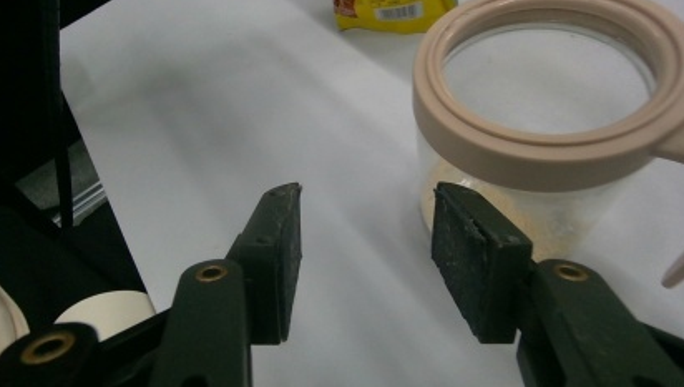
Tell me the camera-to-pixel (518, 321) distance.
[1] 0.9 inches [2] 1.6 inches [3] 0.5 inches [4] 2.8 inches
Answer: 4
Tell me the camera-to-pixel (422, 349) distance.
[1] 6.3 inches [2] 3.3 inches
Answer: 1
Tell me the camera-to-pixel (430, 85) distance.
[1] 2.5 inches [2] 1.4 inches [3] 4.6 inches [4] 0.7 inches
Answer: 3
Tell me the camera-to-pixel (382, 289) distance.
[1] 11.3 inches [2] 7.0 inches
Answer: 2
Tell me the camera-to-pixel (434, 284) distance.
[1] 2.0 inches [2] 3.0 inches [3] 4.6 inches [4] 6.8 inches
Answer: 4
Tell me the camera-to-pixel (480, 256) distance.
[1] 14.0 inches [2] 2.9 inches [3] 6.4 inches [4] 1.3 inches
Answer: 2
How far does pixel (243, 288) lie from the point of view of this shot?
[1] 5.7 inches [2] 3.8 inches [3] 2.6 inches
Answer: 3
